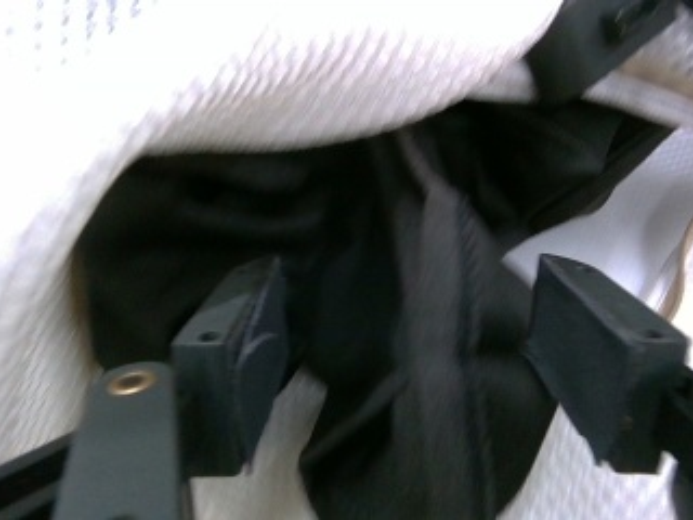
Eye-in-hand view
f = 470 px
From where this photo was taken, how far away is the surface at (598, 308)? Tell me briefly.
Close to 7.6cm.

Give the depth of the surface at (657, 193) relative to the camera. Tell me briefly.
Roughly 21.9cm from the viewpoint.

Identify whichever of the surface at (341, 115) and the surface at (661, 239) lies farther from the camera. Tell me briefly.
My answer is the surface at (661, 239).

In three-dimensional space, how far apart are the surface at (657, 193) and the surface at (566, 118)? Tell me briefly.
Around 11.0cm, point to point.

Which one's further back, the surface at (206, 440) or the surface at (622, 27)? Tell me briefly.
Looks like the surface at (622, 27).

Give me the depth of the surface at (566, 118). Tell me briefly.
It's roughly 14.5cm from the lens.

